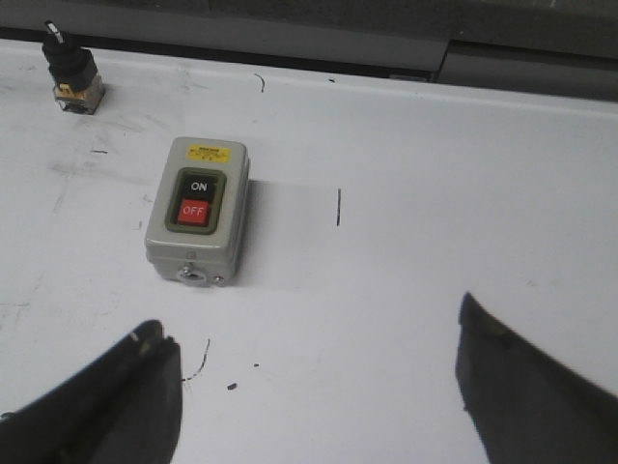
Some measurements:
> Estimate the camera's range to point (x=510, y=420).
(A) 4 cm
(B) 2 cm
(C) 9 cm
(D) 18 cm
(C)
> Depth-wise, point (x=282, y=404) or point (x=405, y=198): which comes first?
(A) point (x=282, y=404)
(B) point (x=405, y=198)
(A)
> Please determine whether point (x=151, y=187) is closer to the camera than point (x=237, y=381).
(A) No
(B) Yes
(A)
